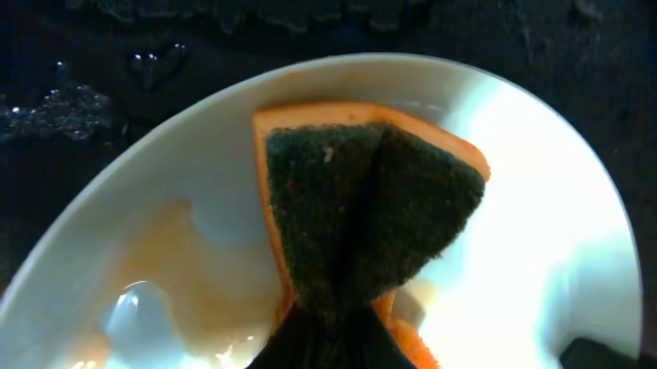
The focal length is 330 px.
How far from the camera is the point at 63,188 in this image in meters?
0.080

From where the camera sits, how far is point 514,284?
0.117m

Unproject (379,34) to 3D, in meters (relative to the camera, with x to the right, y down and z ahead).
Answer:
(0.014, -0.044, 0.097)

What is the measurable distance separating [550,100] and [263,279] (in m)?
0.116

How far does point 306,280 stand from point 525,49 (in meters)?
0.106

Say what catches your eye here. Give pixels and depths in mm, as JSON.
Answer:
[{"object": "sponge", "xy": [371, 205], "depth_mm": 79}]

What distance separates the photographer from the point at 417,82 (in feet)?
0.310

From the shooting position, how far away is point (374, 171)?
0.259ft

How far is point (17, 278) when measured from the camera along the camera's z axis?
78mm

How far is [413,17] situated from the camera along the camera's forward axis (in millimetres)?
100

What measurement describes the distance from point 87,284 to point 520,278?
134 millimetres

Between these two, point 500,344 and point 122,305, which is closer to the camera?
point 122,305

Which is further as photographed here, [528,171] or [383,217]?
[528,171]

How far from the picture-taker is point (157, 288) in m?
0.093

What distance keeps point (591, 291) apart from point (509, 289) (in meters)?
0.028

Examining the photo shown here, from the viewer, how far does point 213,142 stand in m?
0.088

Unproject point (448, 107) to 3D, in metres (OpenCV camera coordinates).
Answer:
(0.034, -0.023, 0.099)
